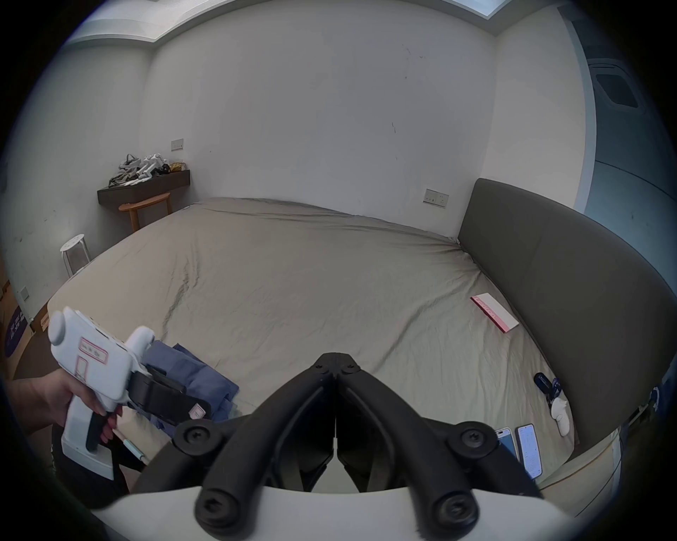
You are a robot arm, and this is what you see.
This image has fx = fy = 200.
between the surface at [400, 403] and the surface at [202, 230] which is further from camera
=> The farther one is the surface at [202, 230].
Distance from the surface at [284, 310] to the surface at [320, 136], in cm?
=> Straight line: 115.9 centimetres.
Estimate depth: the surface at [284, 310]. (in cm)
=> It's roughly 51.7 centimetres from the lens.
